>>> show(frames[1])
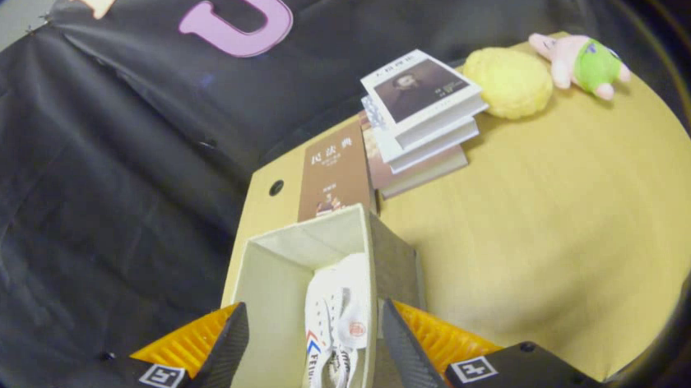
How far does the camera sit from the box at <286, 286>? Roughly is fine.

approx. 0.39 m

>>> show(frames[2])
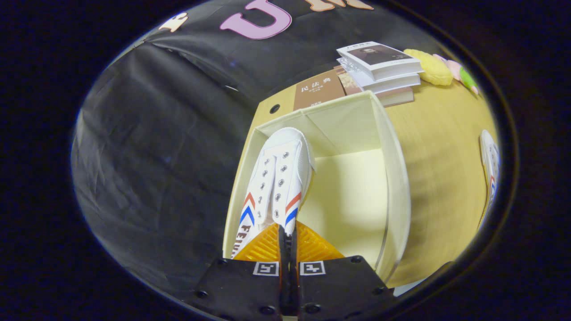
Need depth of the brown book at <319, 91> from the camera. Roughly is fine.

approx. 0.40 m

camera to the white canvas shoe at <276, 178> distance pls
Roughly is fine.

approx. 0.14 m

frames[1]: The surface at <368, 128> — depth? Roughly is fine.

approx. 0.60 m

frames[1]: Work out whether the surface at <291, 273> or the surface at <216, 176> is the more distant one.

the surface at <216, 176>

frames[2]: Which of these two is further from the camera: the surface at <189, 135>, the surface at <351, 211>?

the surface at <189, 135>

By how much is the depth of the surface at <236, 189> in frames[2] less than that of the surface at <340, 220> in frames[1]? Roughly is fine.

0.10 m

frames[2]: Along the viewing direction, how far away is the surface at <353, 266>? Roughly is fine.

approx. 0.06 m

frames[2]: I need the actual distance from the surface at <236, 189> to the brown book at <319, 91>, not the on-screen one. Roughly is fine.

approx. 0.40 m

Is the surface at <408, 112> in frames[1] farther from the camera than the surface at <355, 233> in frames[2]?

yes

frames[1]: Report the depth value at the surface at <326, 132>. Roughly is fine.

approx. 0.76 m

